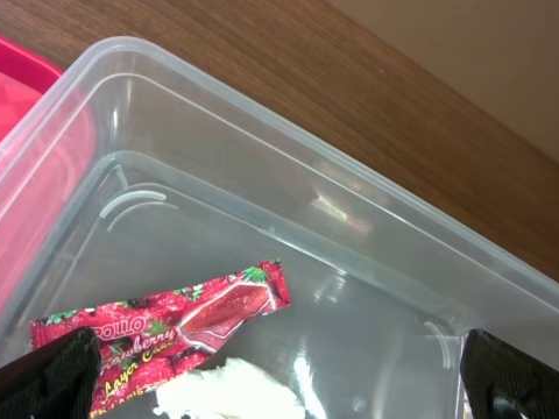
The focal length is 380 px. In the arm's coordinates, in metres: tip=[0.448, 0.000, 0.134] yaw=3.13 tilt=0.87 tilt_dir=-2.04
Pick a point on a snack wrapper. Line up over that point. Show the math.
Snack wrapper: pixel (179, 317)
Where the gripper would land: (179, 340)
Gap right in the image ≈ 0.000 m
Gap up in the image ≈ 0.011 m
Image right, in the arm's axes = (cos(yaw), sin(yaw)) = (cos(3.13), sin(3.13)) = (-1.000, 0.012)
Image up, in the arm's axes = (-sin(yaw), cos(yaw)) = (-0.012, -1.000)
Move = gap right × image right + gap up × image up = 0.000 × (-1.000, 0.012) + 0.011 × (-0.012, -1.000) = (0.000, -0.011) m
Target = tip + move = (0.448, 0.000) + (0.000, -0.011) = (0.448, -0.011) m
Distance to move = √(0.000² + (-0.011)²) = 0.011 m
Lined up before the move (within 0.02 m)? 0.011 < 0.02, so yes
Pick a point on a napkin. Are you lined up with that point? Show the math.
Napkin: pixel (226, 390)
Where the gripper would land: (179, 340)
Gap right in the image ≈ 0.025 m
Gap up in the image ≈ -0.025 m
Image right, in the arm's axes = (cos(yaw), sin(yaw)) = (cos(3.13), sin(3.13)) = (-1.000, 0.012)
Image up, in the arm's axes = (-sin(yaw), cos(yaw)) = (-0.012, -1.000)
Move = gap right × image right + gap up × image up = 0.025 × (-1.000, 0.012) + (-0.025) × (-0.012, -1.000) = (-0.025, 0.025) m
Target = tip + move = (0.448, 0.000) + (-0.025, 0.025) = (0.423, 0.025) m
Distance to move = √((-0.025)² + 0.025²) = 0.035 m
Lined up (within 0.02 m)? 0.035 ≥ 0.02, so no
